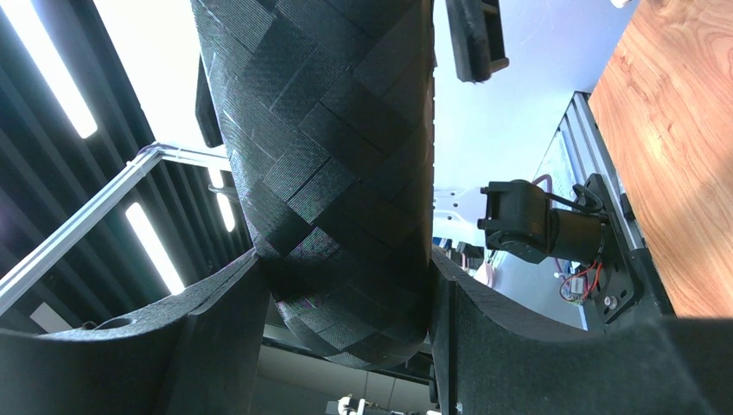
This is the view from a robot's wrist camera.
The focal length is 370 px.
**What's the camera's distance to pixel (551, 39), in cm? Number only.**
59.0

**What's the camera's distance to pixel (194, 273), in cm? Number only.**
343.9

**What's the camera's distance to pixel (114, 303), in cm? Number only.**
259.6

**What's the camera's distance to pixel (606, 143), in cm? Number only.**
50.6

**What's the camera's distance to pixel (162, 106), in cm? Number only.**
86.5

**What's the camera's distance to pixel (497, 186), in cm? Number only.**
45.3

